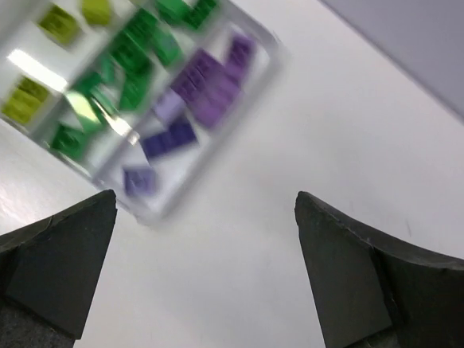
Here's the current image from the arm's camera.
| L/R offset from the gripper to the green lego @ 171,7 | 1.9 inches left |
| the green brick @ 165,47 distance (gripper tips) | 10.0 inches |
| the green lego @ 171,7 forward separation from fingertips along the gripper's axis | 11.1 inches |
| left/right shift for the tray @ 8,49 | 9.2 inches left |
